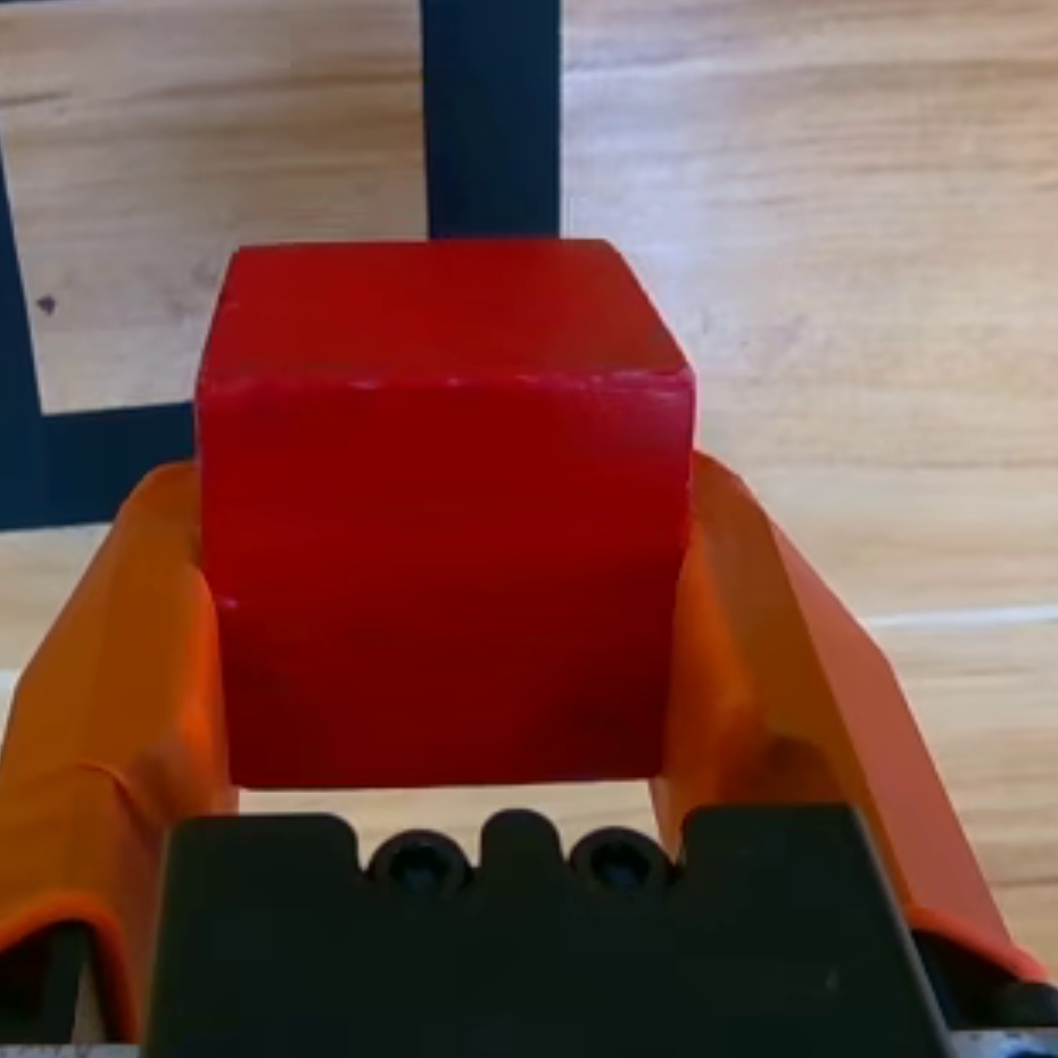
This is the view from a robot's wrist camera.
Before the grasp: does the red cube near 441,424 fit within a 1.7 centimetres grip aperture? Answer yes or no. No.
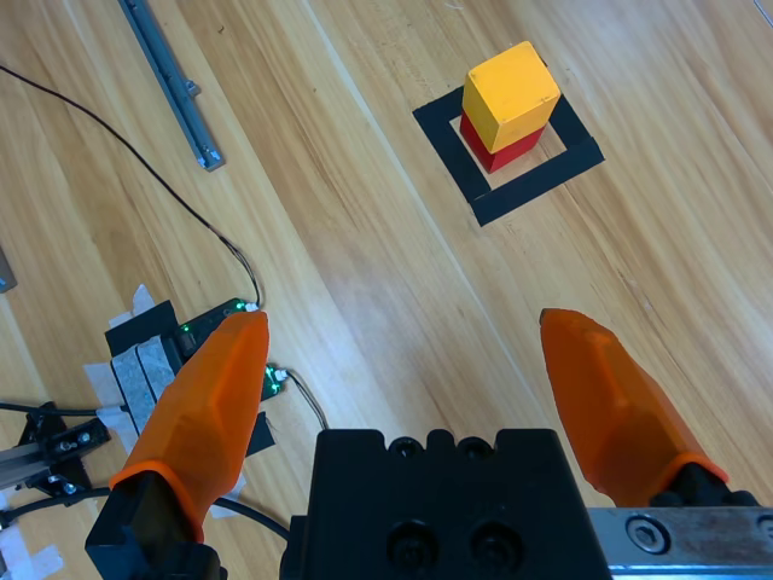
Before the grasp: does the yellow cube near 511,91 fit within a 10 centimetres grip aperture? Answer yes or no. Yes.
